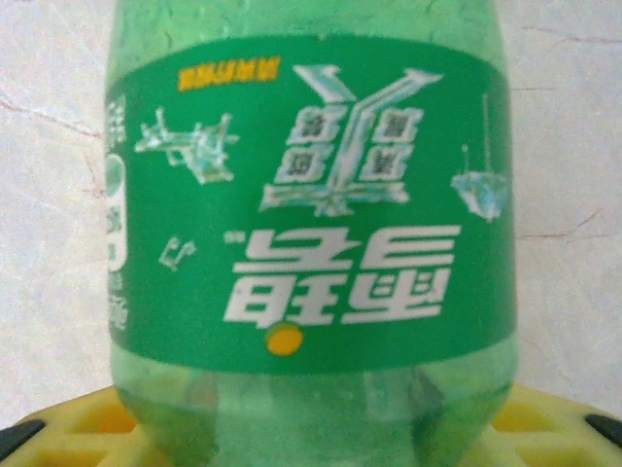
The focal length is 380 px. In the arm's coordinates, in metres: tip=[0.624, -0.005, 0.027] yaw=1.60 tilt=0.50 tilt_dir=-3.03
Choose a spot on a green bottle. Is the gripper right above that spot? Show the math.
Green bottle: pixel (311, 242)
Going straight down, the gripper lands at: (312, 379)
Gap right in the image ~ 0.003 m
Gap up in the image ~ 0.033 m
Image right, in the arm's axes = (cos(yaw), sin(yaw)) = (cos(1.60), sin(1.60)) = (-0.029, 1.000)
Image up, in the arm's axes = (-sin(yaw), cos(yaw)) = (-1.000, -0.029)
Move = gap right * image right + gap up * image up = 0.003 * (-0.029, 1.000) + 0.033 * (-1.000, -0.029) = (-0.033, 0.002) m
Goal = tip + move = (0.624, -0.005) + (-0.033, 0.002) = (0.591, -0.003) m
Distance to move = sqrt((-0.033)**2 + 0.002**2) = 0.033 m
Lined up (within 0.02 m)? 0.033 >= 0.02, so no
